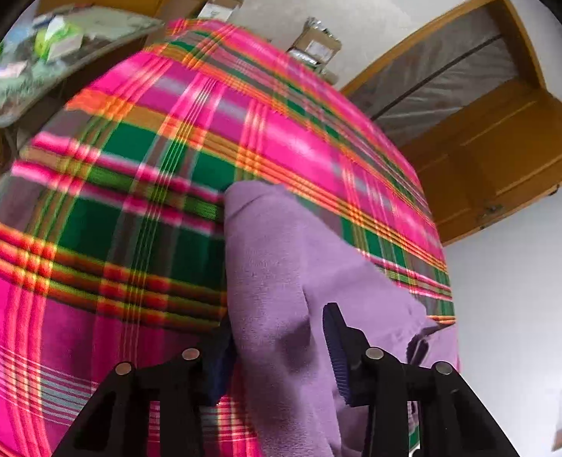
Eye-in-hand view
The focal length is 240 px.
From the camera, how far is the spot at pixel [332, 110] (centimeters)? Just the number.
43.8
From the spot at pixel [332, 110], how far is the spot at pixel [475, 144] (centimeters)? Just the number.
142.5
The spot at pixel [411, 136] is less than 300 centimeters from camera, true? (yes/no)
Yes
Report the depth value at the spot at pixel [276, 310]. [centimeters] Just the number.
11.0
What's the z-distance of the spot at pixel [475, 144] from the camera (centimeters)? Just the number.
111.3
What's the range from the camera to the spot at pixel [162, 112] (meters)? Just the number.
0.179
